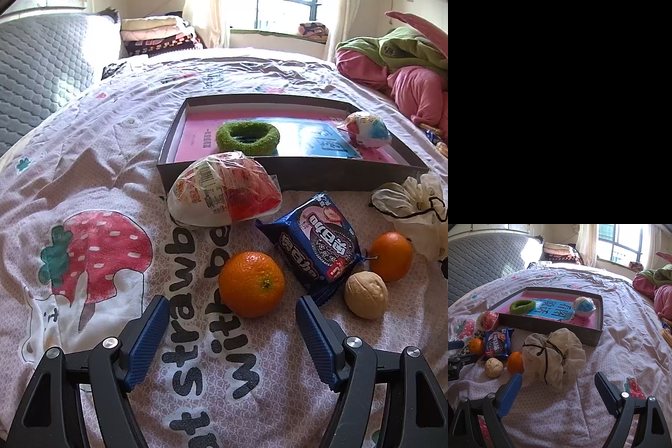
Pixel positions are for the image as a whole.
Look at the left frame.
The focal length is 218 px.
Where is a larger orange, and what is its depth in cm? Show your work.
Pixel: (251, 283)
Endpoints: (226, 263), (277, 306)
Span in the image = sqrt((277 - 226)^2 + (306 - 263)^2) = 67 px
Actual span ≈ 3.8 cm
Depth = focal length * actual span / span in the image = 218 * 3.8 / 67 = 12.4 cm
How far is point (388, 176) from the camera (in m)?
0.182
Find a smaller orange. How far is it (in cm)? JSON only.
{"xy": [392, 256], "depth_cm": 13.0}
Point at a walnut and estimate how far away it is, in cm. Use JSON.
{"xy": [366, 295], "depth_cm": 11.2}
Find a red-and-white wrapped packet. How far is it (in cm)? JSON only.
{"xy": [224, 193], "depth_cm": 12.9}
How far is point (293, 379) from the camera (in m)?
0.100
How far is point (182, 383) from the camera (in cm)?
9.8
